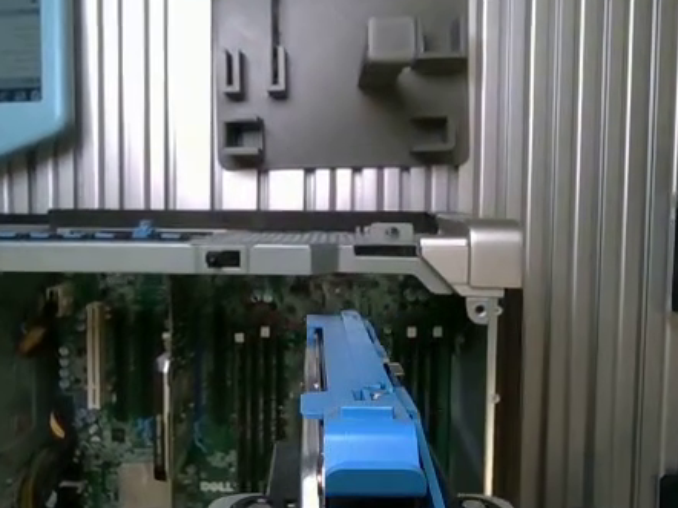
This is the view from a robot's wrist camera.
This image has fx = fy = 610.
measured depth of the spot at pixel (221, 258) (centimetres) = 34
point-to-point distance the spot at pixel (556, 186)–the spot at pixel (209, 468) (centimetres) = 37
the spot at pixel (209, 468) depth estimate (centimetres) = 51
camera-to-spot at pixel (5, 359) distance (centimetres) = 42
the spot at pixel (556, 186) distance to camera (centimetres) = 51
